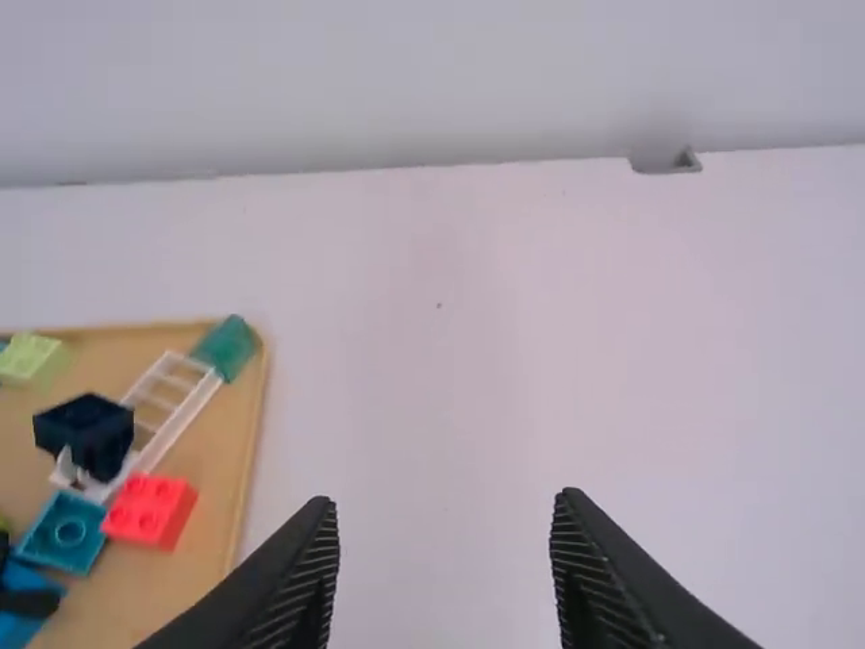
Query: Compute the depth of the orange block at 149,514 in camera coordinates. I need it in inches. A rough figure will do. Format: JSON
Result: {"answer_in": 11}
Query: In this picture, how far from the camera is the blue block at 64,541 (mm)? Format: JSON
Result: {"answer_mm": 259}
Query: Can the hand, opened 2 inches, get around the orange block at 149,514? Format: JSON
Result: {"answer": true}
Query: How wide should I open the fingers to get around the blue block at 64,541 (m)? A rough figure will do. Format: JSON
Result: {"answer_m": 0.03}
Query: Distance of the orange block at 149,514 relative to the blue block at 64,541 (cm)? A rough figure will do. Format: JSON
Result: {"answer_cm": 4}
